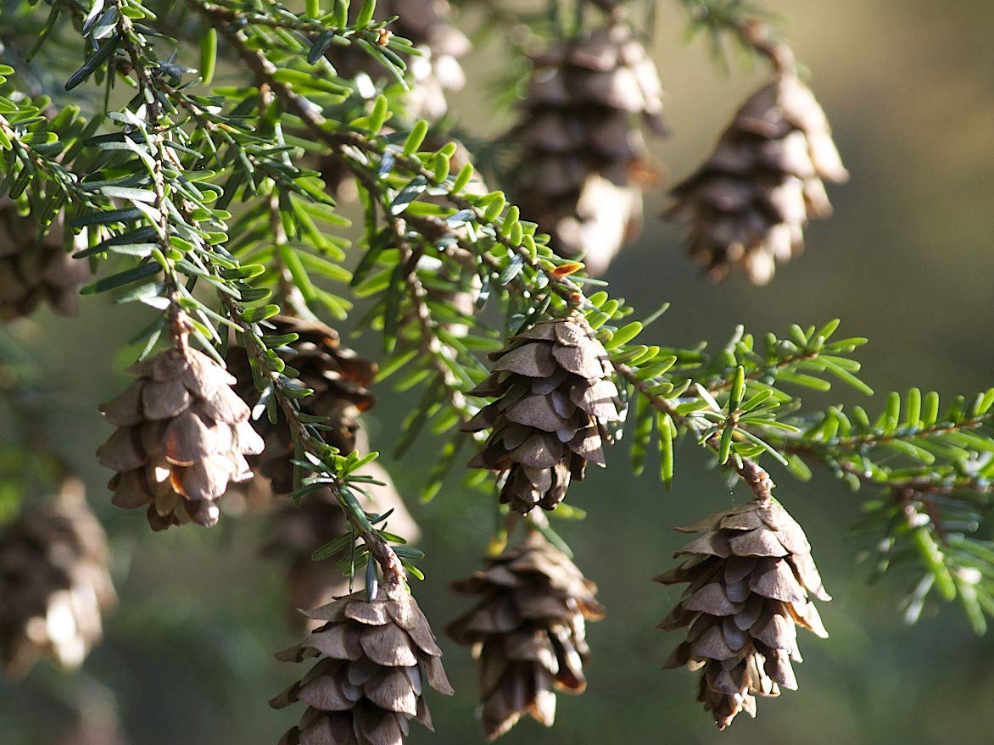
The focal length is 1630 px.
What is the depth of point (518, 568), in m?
0.130
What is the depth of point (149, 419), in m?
0.111
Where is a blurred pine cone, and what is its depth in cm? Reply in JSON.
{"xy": [588, 143], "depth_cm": 15.3}
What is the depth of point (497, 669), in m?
0.129
